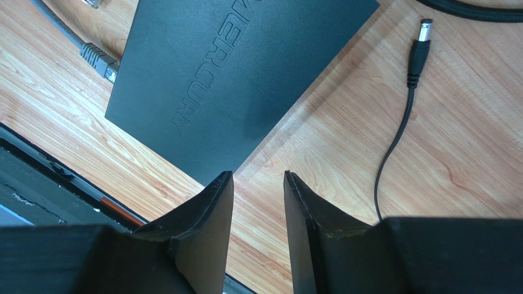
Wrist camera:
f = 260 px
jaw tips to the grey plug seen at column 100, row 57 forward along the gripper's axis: 7.7 centimeters
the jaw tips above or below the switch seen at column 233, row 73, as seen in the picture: below
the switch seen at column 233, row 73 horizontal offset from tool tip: left 1.3 centimeters
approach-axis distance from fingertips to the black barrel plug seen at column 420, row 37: 4.5 centimeters
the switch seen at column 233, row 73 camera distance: 14.6 centimeters
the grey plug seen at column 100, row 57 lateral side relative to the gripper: left
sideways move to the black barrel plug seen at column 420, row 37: right 8.3 centimeters
